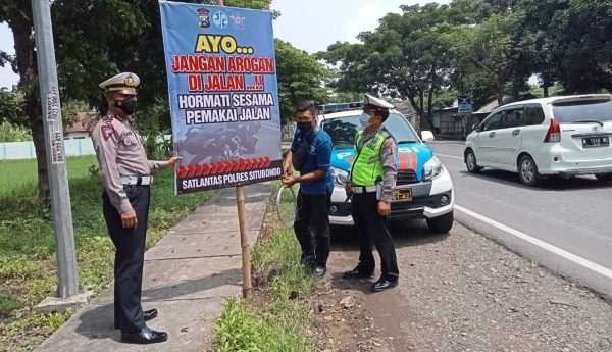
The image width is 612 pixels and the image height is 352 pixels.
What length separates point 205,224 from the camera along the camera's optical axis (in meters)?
7.82

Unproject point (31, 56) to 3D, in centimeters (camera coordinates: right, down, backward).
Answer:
(-479, -208, -896)

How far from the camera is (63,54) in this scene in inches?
326

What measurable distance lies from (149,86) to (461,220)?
7.27m

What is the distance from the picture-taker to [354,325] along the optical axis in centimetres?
409

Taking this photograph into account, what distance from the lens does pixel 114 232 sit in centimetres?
360

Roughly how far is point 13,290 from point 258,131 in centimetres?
292

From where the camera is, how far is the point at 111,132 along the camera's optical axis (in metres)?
3.45

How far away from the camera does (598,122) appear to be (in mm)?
9344

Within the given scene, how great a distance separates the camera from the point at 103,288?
16.0 ft

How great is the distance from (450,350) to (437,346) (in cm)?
10

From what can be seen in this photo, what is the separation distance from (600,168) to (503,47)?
2153cm

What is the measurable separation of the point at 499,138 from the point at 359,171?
7.54 m

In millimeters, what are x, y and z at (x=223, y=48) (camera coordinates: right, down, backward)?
(-671, -1042, -4203)

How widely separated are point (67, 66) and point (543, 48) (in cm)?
2512

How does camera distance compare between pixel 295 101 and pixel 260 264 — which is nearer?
pixel 260 264

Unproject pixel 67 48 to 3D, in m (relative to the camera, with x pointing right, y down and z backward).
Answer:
(-3.81, -2.04, -8.23)

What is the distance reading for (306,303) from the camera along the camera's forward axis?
14.5 ft

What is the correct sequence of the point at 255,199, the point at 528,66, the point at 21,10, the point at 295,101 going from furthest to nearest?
1. the point at 528,66
2. the point at 295,101
3. the point at 255,199
4. the point at 21,10

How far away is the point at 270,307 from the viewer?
13.7 feet

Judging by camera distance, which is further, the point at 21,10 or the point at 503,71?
the point at 503,71

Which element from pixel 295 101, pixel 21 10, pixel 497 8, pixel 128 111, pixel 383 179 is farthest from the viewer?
pixel 497 8

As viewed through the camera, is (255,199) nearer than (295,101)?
Yes
